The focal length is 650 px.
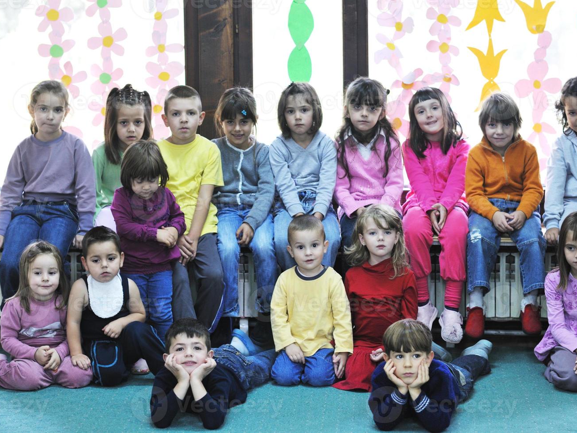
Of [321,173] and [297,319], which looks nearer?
[297,319]

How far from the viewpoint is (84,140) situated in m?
3.42

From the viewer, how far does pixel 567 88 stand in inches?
113

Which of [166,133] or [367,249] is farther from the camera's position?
[166,133]

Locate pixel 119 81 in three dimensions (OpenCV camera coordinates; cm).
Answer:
(-88, -70, 339)

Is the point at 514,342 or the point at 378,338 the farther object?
the point at 514,342

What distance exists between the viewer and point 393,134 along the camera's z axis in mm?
3025

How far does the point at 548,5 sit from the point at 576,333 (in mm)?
1708

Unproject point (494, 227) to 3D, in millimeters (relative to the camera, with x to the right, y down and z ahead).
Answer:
(875, 48, 2752)

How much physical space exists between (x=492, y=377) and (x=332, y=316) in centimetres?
65

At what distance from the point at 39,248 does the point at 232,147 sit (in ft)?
3.24

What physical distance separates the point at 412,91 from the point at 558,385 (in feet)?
5.32

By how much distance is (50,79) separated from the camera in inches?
133

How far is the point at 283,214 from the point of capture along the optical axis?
2.89 meters

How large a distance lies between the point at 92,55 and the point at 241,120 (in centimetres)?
98

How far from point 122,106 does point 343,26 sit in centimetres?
120

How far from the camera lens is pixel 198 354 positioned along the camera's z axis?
6.91ft

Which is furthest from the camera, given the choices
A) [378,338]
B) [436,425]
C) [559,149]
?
[559,149]

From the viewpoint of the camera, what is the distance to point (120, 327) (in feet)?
7.98

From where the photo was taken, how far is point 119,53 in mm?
3383

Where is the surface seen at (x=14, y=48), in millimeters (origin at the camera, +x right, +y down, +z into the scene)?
(-1423, -872, 3392)

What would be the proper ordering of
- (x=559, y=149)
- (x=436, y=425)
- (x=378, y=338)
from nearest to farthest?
(x=436, y=425) < (x=378, y=338) < (x=559, y=149)

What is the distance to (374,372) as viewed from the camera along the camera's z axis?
6.88 ft
